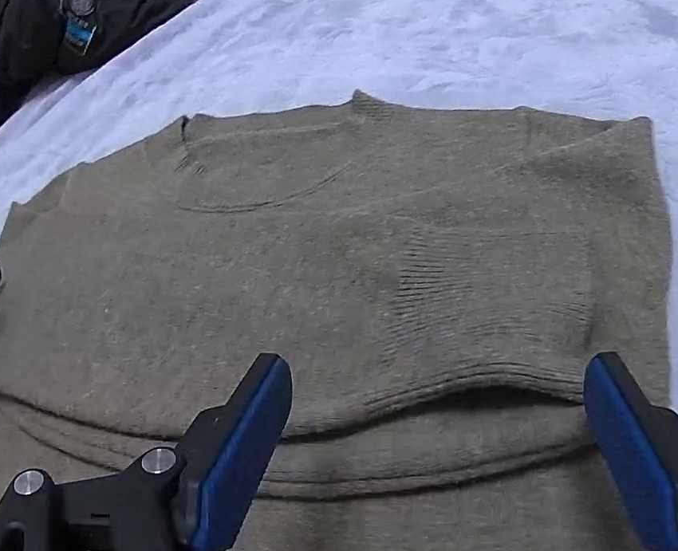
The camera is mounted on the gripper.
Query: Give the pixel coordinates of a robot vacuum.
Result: not found
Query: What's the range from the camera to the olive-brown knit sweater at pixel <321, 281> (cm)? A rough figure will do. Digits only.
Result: 21
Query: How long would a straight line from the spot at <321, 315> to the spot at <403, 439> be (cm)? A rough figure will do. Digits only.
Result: 6
